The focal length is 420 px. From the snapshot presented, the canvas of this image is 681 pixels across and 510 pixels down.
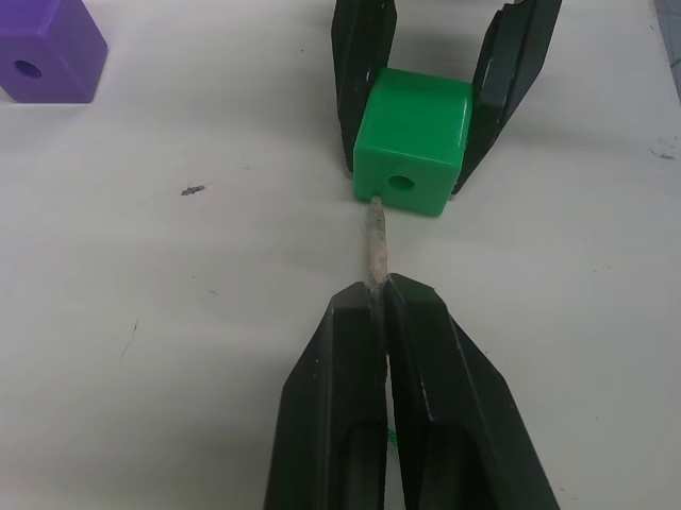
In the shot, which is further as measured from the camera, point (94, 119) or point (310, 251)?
point (94, 119)

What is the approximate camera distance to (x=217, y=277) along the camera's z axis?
12.0 centimetres

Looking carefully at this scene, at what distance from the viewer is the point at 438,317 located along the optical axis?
74 mm

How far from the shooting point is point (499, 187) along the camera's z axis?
0.436ft

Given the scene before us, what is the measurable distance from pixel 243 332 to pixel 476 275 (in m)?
0.067

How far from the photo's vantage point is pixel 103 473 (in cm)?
9.8

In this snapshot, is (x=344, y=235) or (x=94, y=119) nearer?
(x=344, y=235)

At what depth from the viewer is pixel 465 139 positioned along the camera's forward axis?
0.110 meters

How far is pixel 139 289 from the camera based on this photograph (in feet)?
0.389

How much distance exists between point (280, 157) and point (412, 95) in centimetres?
4.8

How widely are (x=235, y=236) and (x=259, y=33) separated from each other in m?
0.093

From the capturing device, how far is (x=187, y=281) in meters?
0.119

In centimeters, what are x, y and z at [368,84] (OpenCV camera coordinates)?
(0.8, -4.8, 11.8)

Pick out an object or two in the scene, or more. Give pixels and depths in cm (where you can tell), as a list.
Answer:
- lace (375, 241)
- green block (414, 137): 10.9 cm

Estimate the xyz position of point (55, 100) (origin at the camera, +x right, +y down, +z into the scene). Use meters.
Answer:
(-0.103, -0.055, 0.150)

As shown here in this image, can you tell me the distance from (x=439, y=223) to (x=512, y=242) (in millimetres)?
22

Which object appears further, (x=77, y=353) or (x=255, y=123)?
(x=255, y=123)

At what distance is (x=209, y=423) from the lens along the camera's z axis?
0.336ft
